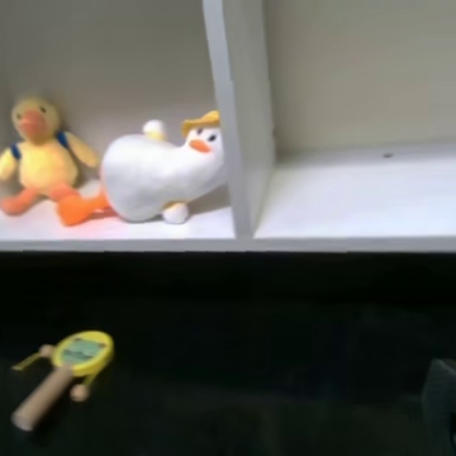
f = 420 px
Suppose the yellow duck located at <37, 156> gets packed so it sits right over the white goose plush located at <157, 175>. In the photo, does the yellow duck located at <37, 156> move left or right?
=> right
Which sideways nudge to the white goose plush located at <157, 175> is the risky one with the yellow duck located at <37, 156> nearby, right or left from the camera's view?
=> left
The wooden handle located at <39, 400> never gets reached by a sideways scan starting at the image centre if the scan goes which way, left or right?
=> right
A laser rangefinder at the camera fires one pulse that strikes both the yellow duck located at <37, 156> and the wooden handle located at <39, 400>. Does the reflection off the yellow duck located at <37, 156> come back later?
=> yes
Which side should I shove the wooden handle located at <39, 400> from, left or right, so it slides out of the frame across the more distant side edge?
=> left
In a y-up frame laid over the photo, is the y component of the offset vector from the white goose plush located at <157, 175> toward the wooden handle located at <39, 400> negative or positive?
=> negative
